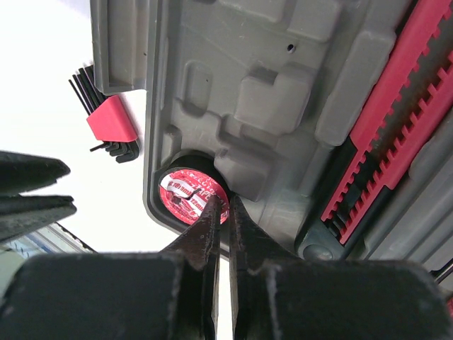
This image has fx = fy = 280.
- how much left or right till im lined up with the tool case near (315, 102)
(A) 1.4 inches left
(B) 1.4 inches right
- B
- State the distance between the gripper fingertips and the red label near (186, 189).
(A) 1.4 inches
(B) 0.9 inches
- B
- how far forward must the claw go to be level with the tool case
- 0.3 inches.
